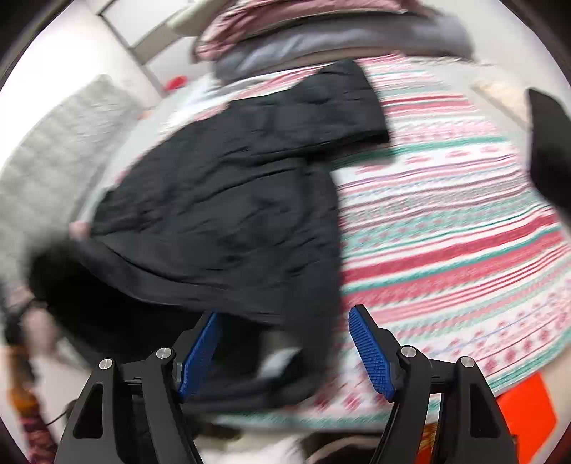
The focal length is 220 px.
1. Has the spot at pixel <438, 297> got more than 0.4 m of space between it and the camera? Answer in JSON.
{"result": false}
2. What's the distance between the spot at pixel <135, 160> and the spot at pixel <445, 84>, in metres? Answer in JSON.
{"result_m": 1.090}
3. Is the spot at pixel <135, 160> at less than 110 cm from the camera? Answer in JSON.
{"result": true}
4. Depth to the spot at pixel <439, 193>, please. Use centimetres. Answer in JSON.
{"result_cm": 22.1}
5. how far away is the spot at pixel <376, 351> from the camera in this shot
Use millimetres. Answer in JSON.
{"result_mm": 75}
